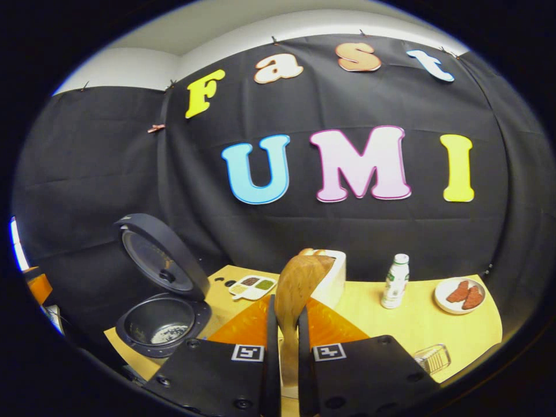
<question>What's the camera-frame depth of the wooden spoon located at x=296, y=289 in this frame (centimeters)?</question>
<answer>~10 centimeters</answer>
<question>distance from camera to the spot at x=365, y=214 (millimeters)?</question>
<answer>~658 millimeters</answer>
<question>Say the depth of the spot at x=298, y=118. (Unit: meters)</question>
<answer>~0.68 meters</answer>
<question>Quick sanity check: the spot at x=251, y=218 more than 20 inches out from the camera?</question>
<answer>yes</answer>
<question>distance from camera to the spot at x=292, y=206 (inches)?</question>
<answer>~30 inches</answer>
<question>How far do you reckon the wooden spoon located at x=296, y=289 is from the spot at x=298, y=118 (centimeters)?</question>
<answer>~75 centimeters</answer>
